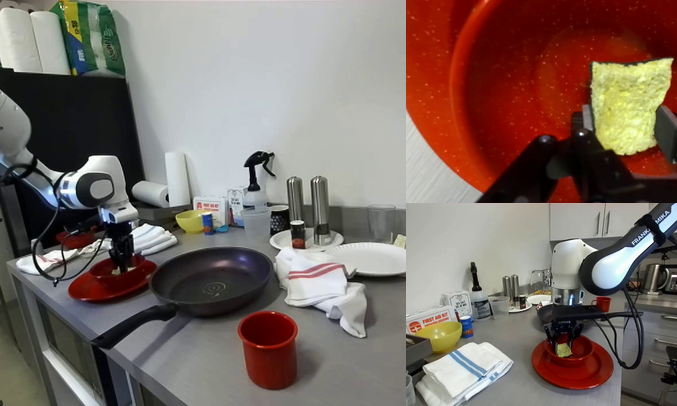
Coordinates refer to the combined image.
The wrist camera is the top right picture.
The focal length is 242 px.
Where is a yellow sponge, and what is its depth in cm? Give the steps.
Position in the image: (631, 103)
Opposite edges: (631, 63), (635, 153)
Size in pixels = √((635 − 631)² + (153 − 63)²) = 90 px
Actual size ≈ 6.2 cm
Distance from the camera = focal length × actual size / size in pixels = 242 × 6.2 / 90 = 16.7 cm
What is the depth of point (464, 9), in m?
0.15
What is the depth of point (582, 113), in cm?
15.9
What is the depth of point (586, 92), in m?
0.18
